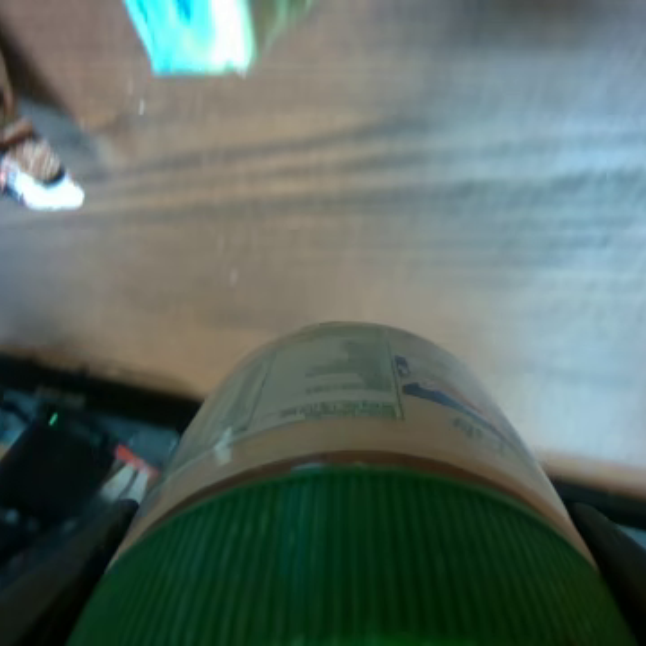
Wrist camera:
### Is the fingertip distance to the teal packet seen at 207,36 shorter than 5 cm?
No.

